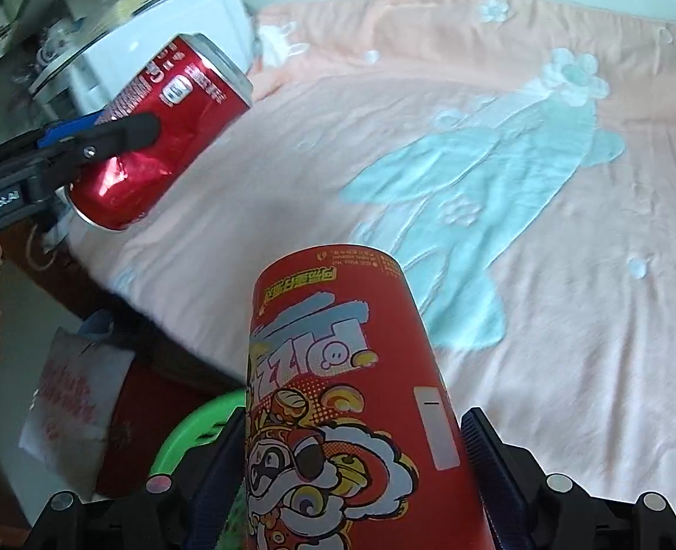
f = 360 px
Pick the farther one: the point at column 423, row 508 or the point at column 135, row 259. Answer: The point at column 135, row 259.
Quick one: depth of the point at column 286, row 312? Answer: 0.111m.
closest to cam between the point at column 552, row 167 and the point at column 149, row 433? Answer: The point at column 552, row 167.
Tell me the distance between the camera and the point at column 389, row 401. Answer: 0.088m.
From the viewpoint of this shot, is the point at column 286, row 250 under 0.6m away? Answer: Yes.
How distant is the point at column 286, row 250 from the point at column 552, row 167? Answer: 0.283m.
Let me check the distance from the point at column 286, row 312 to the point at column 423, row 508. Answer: 0.069m.
